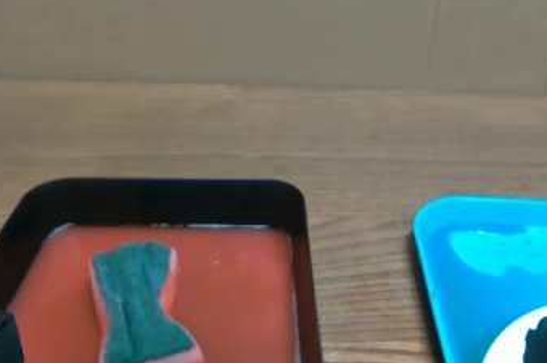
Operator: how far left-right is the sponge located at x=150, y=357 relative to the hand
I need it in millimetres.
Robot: left by 60 millimetres
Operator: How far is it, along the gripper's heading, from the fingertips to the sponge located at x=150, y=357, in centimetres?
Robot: around 11.2 centimetres
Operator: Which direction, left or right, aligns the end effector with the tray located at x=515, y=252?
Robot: right
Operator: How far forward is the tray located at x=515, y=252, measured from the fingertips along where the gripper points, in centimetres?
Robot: around 22.6 centimetres
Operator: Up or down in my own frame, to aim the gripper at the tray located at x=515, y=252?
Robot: down
